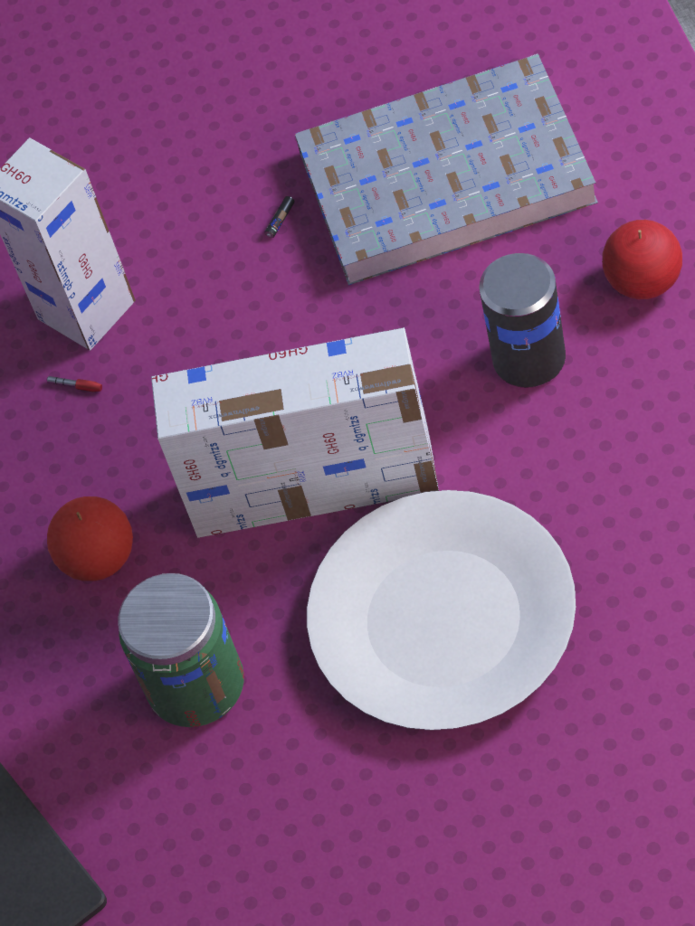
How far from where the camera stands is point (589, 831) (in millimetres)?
2092

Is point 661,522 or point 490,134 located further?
point 490,134

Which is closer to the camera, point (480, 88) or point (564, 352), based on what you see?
point (564, 352)

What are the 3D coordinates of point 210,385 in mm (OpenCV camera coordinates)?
(-115, -65, 2169)

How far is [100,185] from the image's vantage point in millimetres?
2516

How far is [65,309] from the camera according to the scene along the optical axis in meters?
2.370

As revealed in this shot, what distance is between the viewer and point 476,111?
8.049ft

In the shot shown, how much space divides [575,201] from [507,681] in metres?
0.497

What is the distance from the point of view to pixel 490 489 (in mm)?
2272

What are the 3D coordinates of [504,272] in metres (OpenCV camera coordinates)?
(0.136, -0.165, 2.241)

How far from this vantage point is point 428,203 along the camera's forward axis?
7.893 ft

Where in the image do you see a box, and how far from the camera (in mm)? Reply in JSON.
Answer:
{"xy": [61, 244], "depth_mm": 2293}

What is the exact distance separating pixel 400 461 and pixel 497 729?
0.248m

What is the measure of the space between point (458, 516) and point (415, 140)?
406mm

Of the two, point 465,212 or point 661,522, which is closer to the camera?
point 661,522

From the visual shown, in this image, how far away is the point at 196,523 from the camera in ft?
7.447

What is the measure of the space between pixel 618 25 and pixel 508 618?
2.154 feet

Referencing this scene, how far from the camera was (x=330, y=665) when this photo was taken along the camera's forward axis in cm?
218.2
